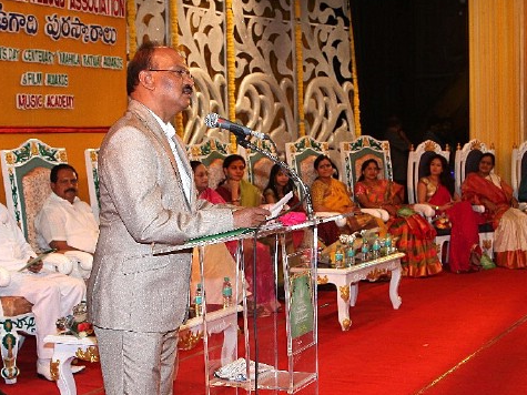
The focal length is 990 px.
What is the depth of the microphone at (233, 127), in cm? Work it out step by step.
Edge pixels: (204, 118), (262, 136)
Physical size across the view ≈ 13.2 cm
Size in the image = sqrt((262 - 204)^2 + (136 - 118)^2) = 61 px
Distance = focal length * physical size / size in the image = 990 * 13.2 / 61 = 214.2 cm
